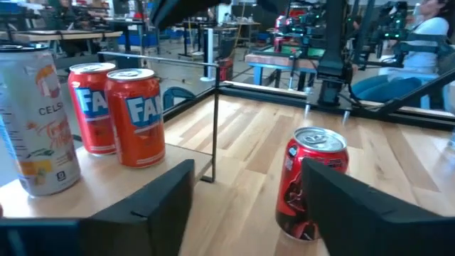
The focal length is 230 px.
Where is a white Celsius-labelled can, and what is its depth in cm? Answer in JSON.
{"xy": [35, 121], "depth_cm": 22.1}
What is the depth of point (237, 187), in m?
0.354
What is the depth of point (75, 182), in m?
0.278
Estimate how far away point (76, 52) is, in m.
3.254
